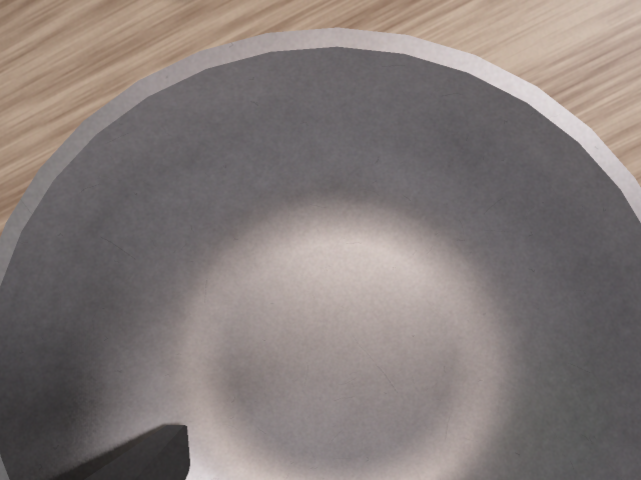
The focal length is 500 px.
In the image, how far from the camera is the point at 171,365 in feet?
0.392

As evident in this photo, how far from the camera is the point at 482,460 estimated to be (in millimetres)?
115

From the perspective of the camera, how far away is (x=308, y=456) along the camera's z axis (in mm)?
122

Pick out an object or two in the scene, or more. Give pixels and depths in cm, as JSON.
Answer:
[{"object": "bowl", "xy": [337, 280], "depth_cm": 11.5}]

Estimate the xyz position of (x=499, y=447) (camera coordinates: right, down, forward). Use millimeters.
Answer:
(42, 49, 114)

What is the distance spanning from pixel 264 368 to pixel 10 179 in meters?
0.074

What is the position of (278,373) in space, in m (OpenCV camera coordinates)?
(-0.010, 0.032, 0.120)

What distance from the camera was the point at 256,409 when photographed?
122mm

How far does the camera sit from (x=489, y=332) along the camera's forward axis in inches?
4.48

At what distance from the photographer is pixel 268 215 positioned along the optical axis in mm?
114

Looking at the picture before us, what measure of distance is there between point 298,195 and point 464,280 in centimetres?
4.3

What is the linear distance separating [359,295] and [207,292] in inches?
1.39

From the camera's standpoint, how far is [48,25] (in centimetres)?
11.6

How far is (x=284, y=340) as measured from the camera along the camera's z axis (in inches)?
4.66
